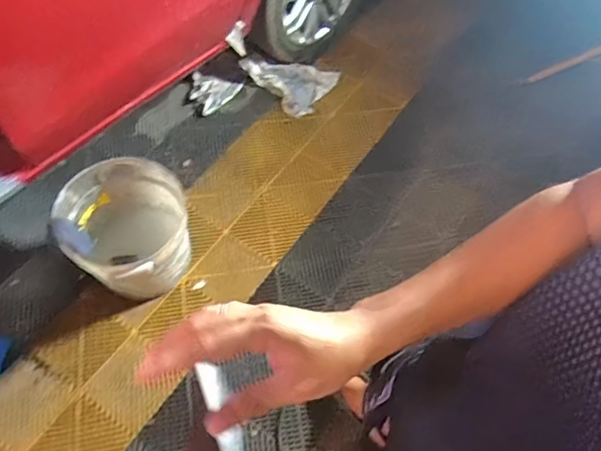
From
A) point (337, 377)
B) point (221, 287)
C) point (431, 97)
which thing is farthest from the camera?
point (431, 97)

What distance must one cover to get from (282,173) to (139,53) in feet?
1.794

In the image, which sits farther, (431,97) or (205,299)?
(431,97)

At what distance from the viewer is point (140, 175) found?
1.355m

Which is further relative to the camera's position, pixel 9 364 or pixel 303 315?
pixel 9 364

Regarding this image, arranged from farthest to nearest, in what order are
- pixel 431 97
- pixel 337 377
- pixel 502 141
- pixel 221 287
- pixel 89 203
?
pixel 431 97 → pixel 502 141 → pixel 221 287 → pixel 89 203 → pixel 337 377

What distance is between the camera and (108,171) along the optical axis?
1.325 meters

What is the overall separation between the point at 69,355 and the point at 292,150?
0.897 metres

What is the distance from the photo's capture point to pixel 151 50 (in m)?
1.452

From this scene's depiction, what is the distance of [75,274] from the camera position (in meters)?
1.426

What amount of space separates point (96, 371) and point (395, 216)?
0.961 meters

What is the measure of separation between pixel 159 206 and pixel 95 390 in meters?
0.513

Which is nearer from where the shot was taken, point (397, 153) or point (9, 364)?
point (9, 364)

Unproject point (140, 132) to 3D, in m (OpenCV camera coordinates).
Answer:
(-0.522, -0.304, 1.678)

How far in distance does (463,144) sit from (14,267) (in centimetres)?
140.3

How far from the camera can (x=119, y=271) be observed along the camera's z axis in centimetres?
120.9

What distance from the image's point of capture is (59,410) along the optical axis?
1.310 m

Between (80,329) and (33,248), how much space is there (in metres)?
0.300

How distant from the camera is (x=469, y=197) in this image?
1623 mm

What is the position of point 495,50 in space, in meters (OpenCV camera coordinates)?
(0.657, -0.588, 1.652)

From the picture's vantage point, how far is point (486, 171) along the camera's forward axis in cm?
160.4

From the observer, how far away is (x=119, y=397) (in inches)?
51.75

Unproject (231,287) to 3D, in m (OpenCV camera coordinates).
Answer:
(-0.198, 0.179, 1.471)
